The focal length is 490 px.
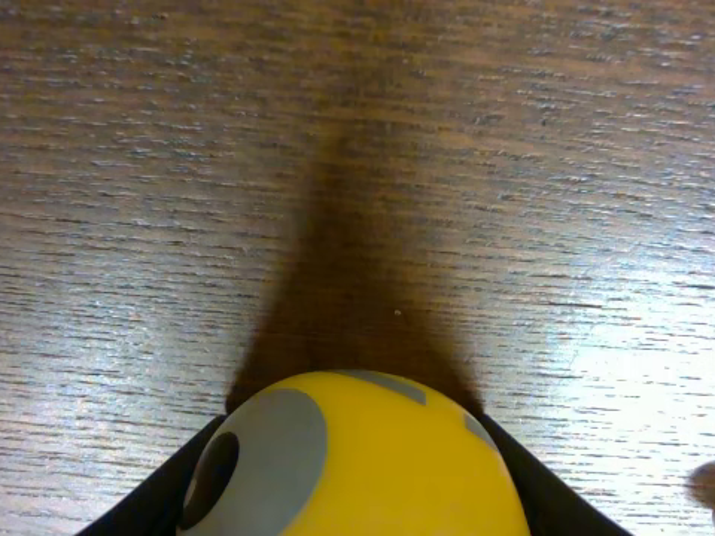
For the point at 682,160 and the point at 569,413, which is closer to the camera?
the point at 682,160

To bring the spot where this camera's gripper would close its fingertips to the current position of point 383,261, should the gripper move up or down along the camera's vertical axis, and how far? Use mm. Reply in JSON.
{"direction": "up", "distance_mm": 35}

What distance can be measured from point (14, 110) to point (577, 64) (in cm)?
8.0

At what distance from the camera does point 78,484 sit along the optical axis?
0.352 ft

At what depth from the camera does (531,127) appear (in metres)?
0.069

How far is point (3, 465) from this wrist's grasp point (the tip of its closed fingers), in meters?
0.078

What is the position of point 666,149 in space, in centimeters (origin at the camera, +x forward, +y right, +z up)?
(7.0, 4.5, 1.7)

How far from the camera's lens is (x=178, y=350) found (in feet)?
0.292

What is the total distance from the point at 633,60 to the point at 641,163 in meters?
0.015

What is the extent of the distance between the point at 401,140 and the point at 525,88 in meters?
0.018

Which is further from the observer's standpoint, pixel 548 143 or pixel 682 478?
pixel 682 478

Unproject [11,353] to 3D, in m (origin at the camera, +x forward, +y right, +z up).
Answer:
(0.090, -0.066, -0.016)

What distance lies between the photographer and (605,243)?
0.077 meters

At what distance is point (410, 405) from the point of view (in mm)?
72

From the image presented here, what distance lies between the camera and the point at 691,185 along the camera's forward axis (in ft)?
0.236

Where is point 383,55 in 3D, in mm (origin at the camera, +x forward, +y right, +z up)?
(65, 3, 29)

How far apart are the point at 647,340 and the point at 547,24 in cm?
5.6

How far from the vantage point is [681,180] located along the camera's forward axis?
0.236ft

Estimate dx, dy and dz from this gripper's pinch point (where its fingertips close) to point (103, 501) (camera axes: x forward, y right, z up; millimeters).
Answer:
(14, -57, -20)

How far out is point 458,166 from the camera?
2.84 inches

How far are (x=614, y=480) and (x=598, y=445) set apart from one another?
0.012m

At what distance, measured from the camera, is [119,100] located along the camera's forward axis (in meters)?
0.069

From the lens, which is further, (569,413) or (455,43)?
(569,413)

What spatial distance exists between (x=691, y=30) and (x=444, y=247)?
44 millimetres

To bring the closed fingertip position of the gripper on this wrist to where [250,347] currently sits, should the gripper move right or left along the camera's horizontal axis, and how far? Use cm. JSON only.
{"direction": "left", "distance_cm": 1.8}
